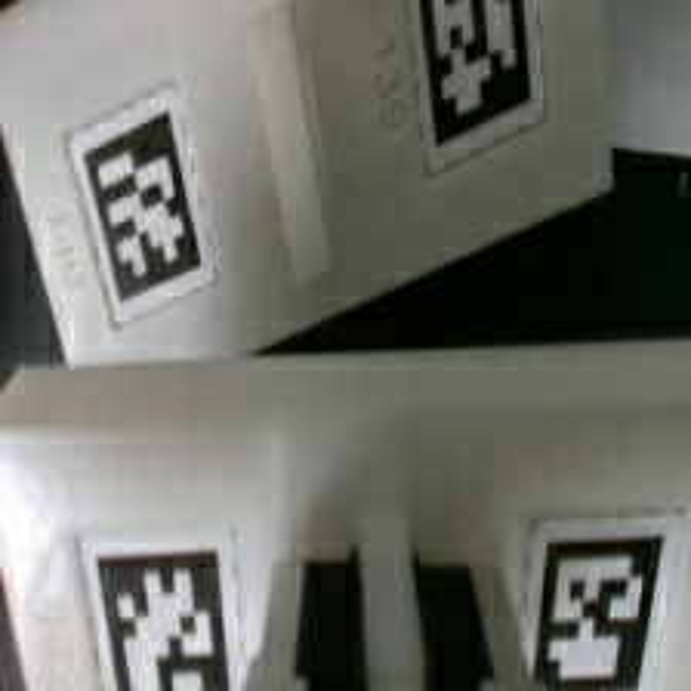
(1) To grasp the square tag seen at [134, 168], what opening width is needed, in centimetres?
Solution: About 2.4 cm across.
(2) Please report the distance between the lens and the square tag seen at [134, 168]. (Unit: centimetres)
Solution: Roughly 10.6 cm from the viewpoint.
